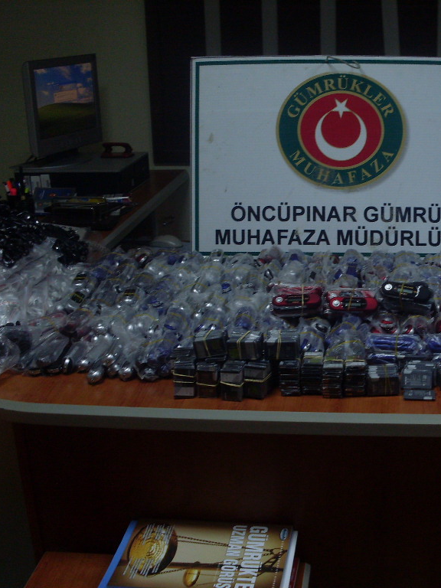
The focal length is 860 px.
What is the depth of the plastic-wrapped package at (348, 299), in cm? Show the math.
Edges: (325, 301), (378, 301)
Physical size ≈ 10.6 cm
Size in the image = 378 - 325 = 53 px
Depth = focal length · physical size / size in the image = 860 · 10.6 / 53 = 172.0 cm
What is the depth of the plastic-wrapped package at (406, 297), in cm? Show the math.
Edges: (379, 296), (433, 298)
Physical size ≈ 10.4 cm
Size in the image = √((433 - 379)² + (298 - 296)²) = 54 px
Depth = focal length · physical size / size in the image = 860 · 10.4 / 54 = 165.6 cm
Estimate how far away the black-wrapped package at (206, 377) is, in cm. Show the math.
Edges: (208, 361), (206, 398)
Physical size ≈ 6.3 cm
Size in the image = √((208 - 206)² + (398 - 361)²) = 37 px
Depth = focal length · physical size / size in the image = 860 · 6.3 / 37 = 146.4 cm
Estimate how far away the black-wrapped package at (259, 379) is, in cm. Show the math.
Edges: (258, 360), (258, 399)
Physical size ≈ 6.7 cm
Size in the image = 399 - 360 = 39 px
Depth = focal length · physical size / size in the image = 860 · 6.7 / 39 = 147.7 cm
